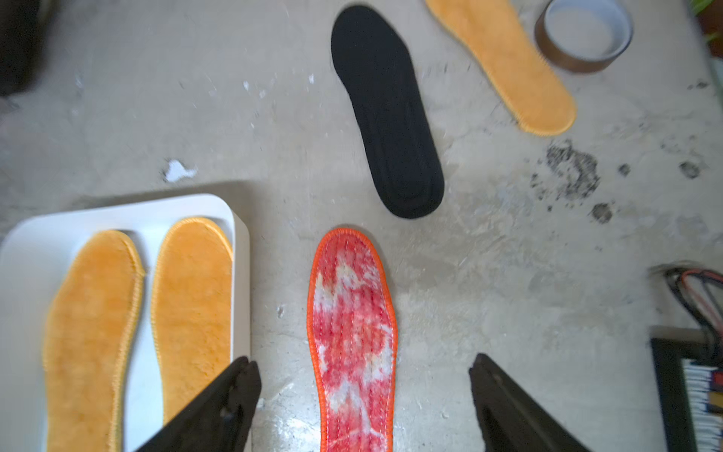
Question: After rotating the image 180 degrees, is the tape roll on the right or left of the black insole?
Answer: Left

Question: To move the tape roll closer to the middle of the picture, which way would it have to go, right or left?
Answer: Left

